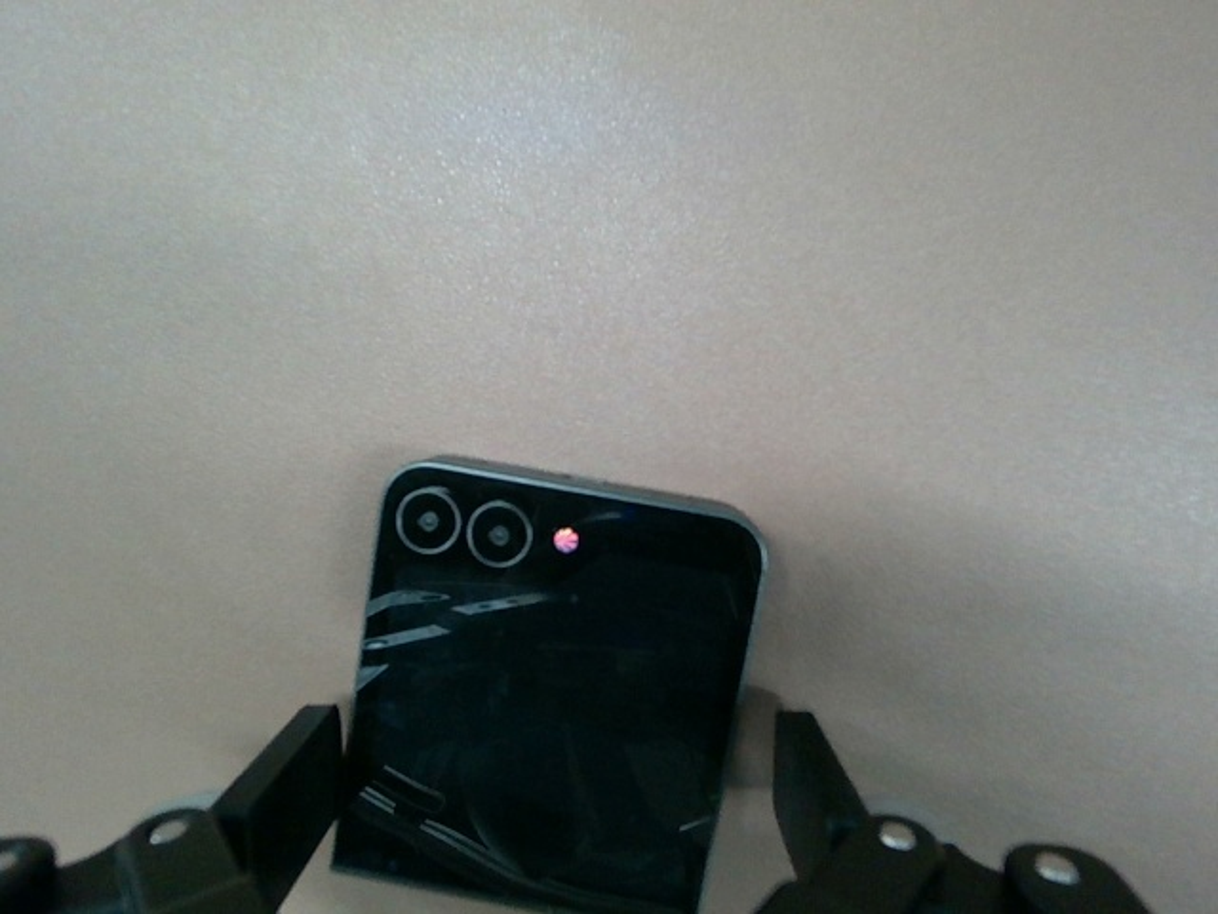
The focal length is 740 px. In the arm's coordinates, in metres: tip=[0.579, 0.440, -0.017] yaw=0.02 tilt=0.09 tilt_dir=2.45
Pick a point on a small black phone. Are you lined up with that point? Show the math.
Small black phone: pixel (552, 688)
Spot straight below the gripper: (565, 728)
Gap right in the image ≈ 0.001 m
Gap up in the image ≈ 0.018 m
Image right, in the arm's axes = (cos(yaw), sin(yaw)) = (cos(0.02), sin(0.02)) = (1.000, 0.020)
Image up, in the arm's axes = (-sin(yaw), cos(yaw)) = (-0.020, 1.000)
Move = gap right * image right + gap up * image up = 0.001 * (1.000, 0.020) + 0.018 * (-0.020, 1.000) = (0.001, 0.018) m
New position = tip + move = (0.579, 0.440) + (0.001, 0.018) = (0.580, 0.458) m
Length of the move = sqrt(0.001^2 + 0.018^2) = 0.018 m
Lined up (within 0.02 m)? 0.018 < 0.02, so yes
